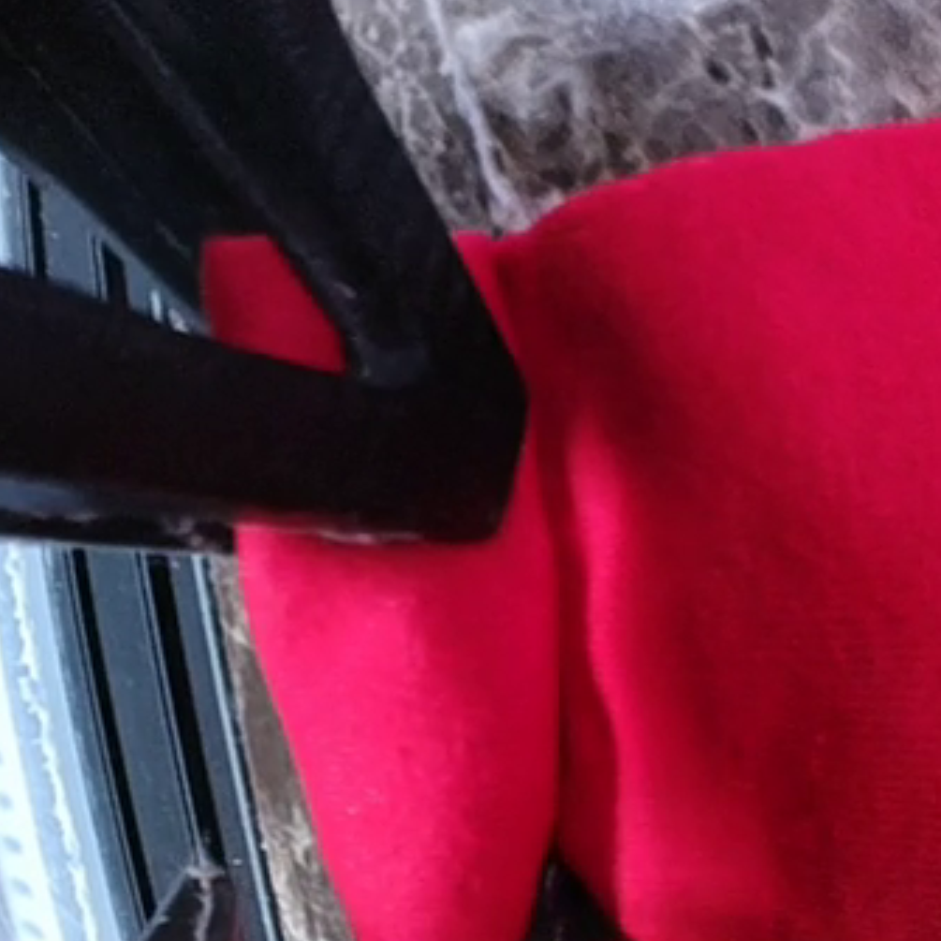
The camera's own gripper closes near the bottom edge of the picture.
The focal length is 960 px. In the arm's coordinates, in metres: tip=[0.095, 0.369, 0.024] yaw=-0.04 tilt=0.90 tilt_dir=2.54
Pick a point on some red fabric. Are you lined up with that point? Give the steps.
Red fabric: pixel (872, 636)
Spot straight below the gripper: (386, 924)
Gap right in the picture ≈ 0.036 m
Gap up in the picture ≈ 0.030 m
Picture right, in the arm's axes = (cos(yaw), sin(yaw)) = (cos(-0.04), sin(-0.04)) = (0.999, -0.040)
Picture up, in the arm's axes = (-sin(yaw), cos(yaw)) = (0.040, 0.999)
Move = gap right * picture right + gap up * picture up = 0.036 * (0.999, -0.040) + 0.030 * (0.040, 0.999) = (0.037, 0.029) m
Target = tip + move = (0.095, 0.369) + (0.037, 0.029) = (0.132, 0.398) m
Length of the move = sqrt(0.037^2 + 0.029^2) = 0.047 m
Lined up (within 0.02 m)? 0.047 >= 0.02, so no
